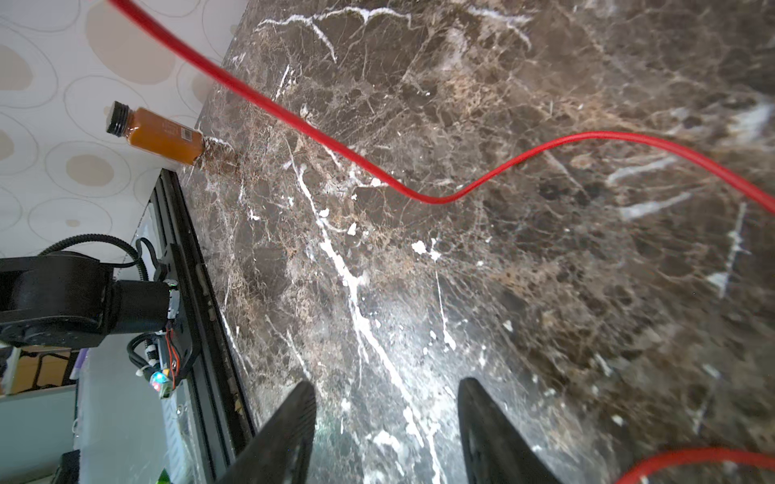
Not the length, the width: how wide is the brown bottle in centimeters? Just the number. 5.1
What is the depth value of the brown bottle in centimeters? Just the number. 39.1
